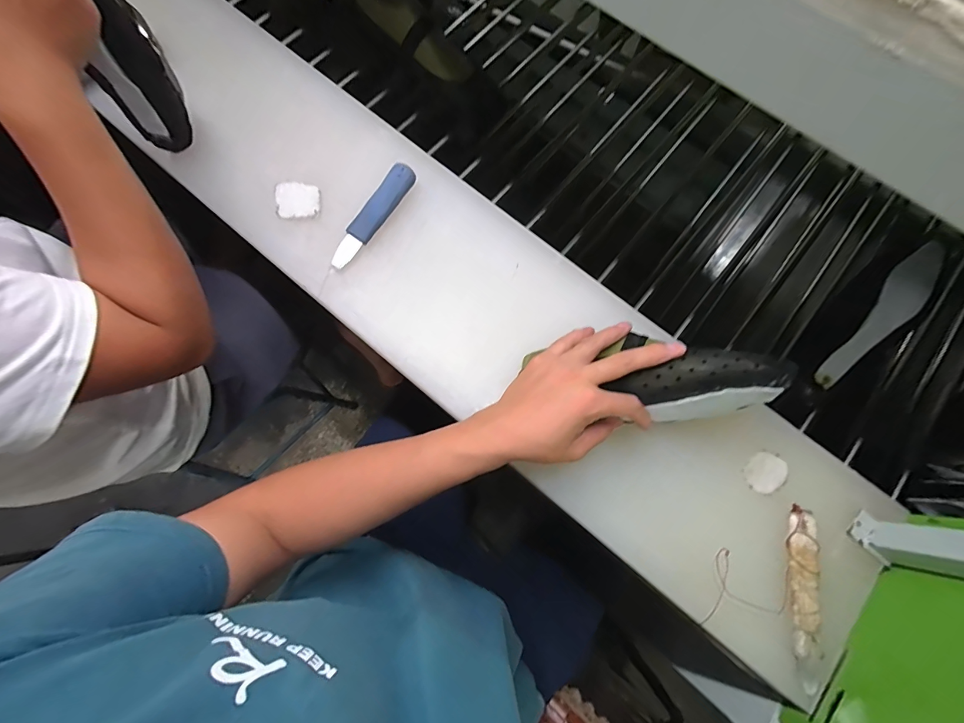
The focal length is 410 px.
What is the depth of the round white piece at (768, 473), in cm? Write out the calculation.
Opposite edges: (743, 473), (788, 473)
Physical size across the view ~ 5.0 cm
Apparent size = 788 - 743 = 45 px
Depth = focal length * physical size / apparent size = 410 * 5.0 / 45 = 45.6 cm
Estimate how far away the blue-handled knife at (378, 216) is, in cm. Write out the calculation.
Opposite edges: (408, 166), (332, 267)
Physical size across the view ~ 15.7 cm
Apparent size = sqrt((408 - 332)**2 + (267 - 166)**2) = 126 px
Depth = focal length * physical size / apparent size = 410 * 15.7 / 126 = 51.1 cm
